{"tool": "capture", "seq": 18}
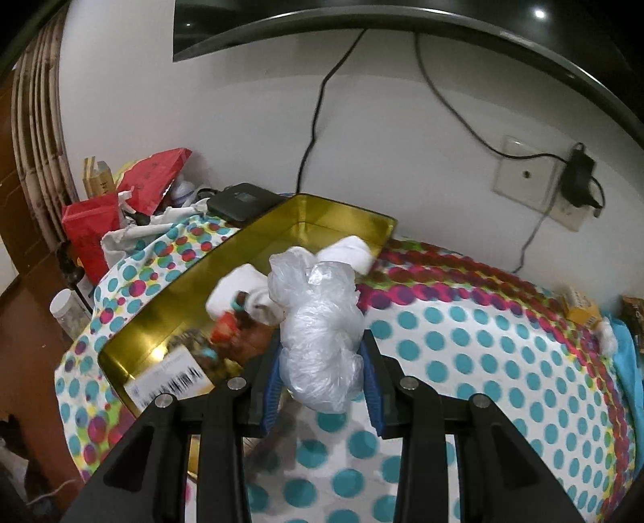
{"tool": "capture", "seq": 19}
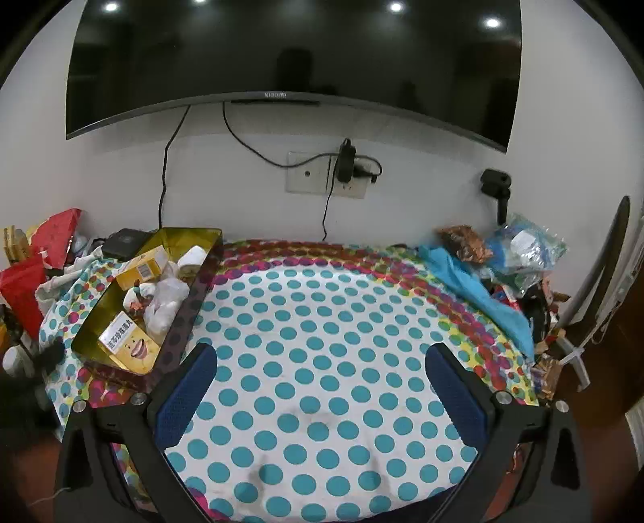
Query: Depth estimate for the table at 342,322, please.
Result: approx. 0.378 m
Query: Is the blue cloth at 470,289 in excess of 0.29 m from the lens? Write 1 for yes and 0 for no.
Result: 1
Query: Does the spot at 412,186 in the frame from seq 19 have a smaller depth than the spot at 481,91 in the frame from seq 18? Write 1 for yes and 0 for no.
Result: 0
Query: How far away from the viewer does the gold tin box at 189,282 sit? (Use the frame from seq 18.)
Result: approx. 0.227 m
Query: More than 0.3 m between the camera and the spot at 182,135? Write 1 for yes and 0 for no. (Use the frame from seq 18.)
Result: 1
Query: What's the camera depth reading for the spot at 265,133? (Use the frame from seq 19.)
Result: approx. 0.421 m
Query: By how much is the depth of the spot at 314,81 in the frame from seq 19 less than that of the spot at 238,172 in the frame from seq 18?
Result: 0.165 m
